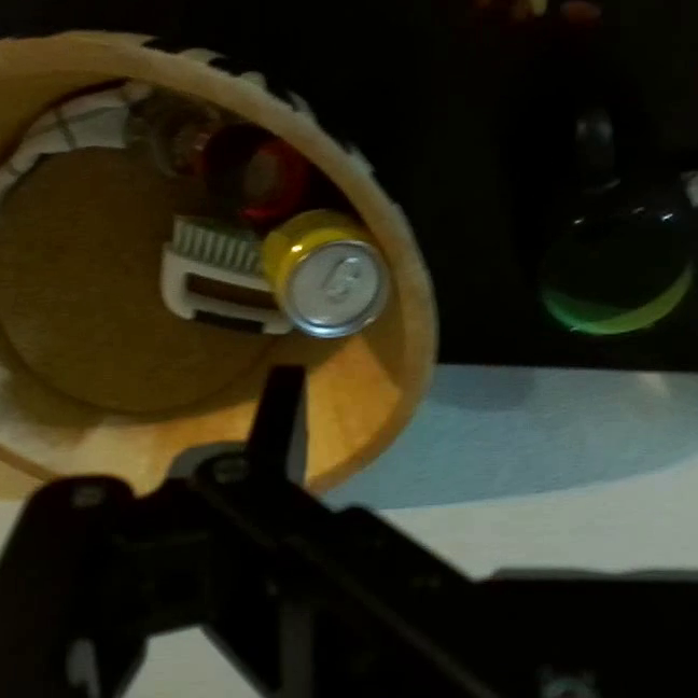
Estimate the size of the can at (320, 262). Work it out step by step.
Actual size: about 6.4 cm
Edges: (297, 215), (355, 331)
Size in the image = sqrt((355 - 297)^2 + (331 - 215)^2) = 130 px
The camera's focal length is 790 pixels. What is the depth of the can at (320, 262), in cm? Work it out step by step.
Depth = focal length * actual size / size in the image = 790 * 6.4 / 130 = 38.9 cm
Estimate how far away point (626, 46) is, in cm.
45.6
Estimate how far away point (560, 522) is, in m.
0.53
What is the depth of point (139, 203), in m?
0.47
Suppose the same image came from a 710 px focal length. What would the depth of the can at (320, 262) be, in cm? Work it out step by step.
Depth = focal length * actual size / size in the image = 710 * 6.4 / 130 = 35.0 cm
